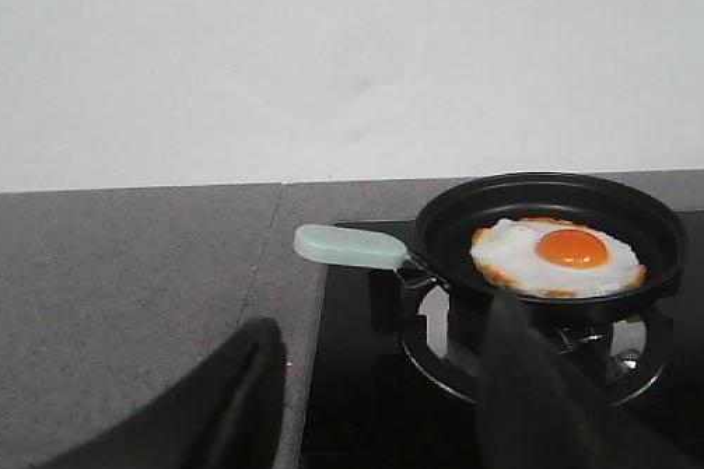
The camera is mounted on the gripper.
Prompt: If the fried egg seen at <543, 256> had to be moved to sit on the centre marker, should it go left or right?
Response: left

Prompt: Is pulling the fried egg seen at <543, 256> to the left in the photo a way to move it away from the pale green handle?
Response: no

